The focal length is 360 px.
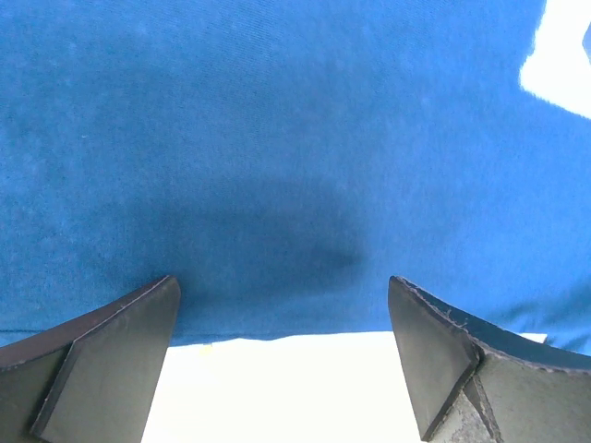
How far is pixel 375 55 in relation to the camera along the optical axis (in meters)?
0.133

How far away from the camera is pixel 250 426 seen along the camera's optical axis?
0.641ft

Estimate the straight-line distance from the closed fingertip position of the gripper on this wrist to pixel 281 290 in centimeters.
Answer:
1.3

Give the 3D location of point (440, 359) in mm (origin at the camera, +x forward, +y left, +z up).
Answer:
(94, -36, -35)

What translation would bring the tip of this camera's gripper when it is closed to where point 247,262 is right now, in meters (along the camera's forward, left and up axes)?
(0.003, 0.015, 0.008)

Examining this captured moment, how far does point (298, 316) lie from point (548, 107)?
0.483ft

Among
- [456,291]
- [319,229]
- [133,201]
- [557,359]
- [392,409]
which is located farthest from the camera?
[392,409]

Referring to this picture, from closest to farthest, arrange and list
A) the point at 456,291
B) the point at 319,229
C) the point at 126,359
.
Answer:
1. the point at 126,359
2. the point at 319,229
3. the point at 456,291

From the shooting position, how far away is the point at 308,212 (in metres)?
0.149

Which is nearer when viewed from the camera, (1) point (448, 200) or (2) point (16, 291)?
(2) point (16, 291)

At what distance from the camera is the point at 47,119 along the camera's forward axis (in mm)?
116

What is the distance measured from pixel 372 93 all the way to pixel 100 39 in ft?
0.310

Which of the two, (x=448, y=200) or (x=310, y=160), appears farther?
(x=448, y=200)

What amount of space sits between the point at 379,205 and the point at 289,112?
55mm

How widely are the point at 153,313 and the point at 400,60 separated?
128mm

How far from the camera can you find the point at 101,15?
4.32 inches

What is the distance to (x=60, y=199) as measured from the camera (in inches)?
4.96

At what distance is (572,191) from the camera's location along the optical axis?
0.588ft

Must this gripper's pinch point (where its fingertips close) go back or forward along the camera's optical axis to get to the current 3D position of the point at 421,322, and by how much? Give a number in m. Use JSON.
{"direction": "back", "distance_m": 0.040}

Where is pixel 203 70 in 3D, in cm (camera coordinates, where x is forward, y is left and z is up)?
(12.1, 3.3, 5.2)

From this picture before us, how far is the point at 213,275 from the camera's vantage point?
150 mm

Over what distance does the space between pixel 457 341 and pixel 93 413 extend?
89 mm

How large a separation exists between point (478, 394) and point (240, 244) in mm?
100

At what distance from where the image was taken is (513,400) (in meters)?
0.063

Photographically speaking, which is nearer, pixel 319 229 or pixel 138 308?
pixel 138 308

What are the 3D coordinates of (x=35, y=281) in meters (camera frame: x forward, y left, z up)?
(0.134, 0.100, -0.021)

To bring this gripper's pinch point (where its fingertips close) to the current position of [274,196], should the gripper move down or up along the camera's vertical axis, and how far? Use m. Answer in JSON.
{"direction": "up", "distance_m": 0.036}
